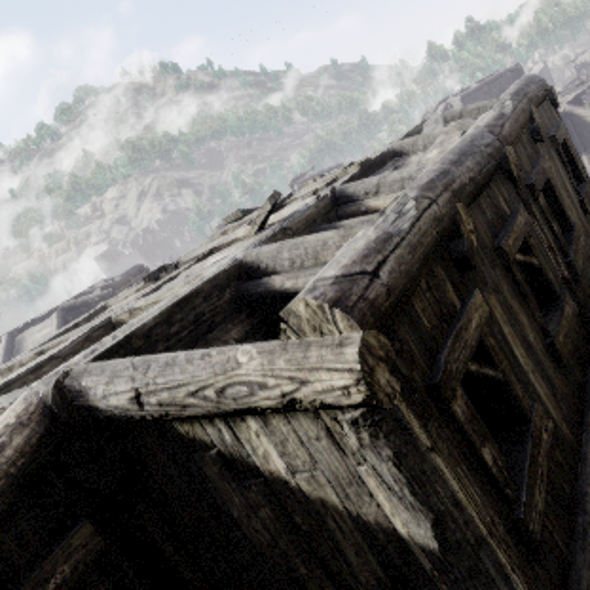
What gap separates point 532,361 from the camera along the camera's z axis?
5.25 metres

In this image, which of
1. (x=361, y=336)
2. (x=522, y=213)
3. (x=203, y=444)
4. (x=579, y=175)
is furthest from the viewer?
(x=579, y=175)

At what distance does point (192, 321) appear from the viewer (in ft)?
17.9

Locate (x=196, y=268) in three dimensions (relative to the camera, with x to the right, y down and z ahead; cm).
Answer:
(-119, -33, 809)

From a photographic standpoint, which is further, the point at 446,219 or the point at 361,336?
the point at 446,219

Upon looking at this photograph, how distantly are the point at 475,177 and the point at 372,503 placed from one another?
134 inches

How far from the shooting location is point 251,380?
3.59 m

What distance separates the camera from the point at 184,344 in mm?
5314

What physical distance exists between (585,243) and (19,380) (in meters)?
7.39

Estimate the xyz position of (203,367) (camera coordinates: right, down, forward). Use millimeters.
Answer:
(-522, 436, 3815)

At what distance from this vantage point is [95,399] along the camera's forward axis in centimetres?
434

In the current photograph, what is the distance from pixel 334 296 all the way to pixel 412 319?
0.77 metres

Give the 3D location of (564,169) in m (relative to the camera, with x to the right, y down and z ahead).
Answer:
(4.24, -1.99, 9.04)

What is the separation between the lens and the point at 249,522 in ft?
13.6

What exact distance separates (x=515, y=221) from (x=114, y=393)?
4106 mm

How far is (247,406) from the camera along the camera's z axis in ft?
12.1

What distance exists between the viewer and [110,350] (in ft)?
15.8

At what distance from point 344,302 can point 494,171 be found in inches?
148

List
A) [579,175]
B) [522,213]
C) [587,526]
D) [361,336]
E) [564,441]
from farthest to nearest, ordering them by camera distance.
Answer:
1. [579,175]
2. [522,213]
3. [564,441]
4. [587,526]
5. [361,336]

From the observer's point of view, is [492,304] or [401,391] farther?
[492,304]

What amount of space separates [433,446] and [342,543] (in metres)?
0.92

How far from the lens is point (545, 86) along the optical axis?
9.82m

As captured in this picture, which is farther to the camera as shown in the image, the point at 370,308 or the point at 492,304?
the point at 492,304
